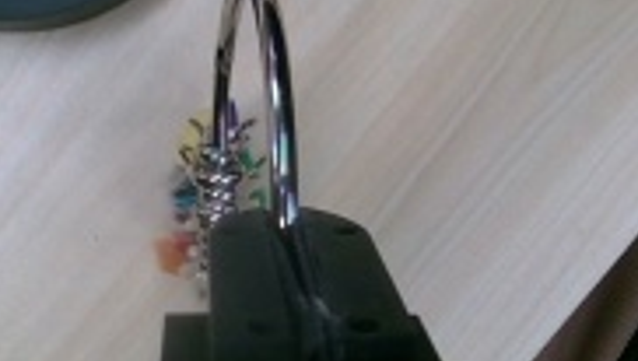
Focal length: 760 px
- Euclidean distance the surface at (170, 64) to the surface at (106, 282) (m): 0.08
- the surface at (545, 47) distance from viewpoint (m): 0.30
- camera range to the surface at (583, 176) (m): 0.31
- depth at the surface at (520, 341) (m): 0.30
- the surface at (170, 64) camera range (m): 0.28
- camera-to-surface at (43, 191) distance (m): 0.27
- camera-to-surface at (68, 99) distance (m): 0.27
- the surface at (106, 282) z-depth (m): 0.28
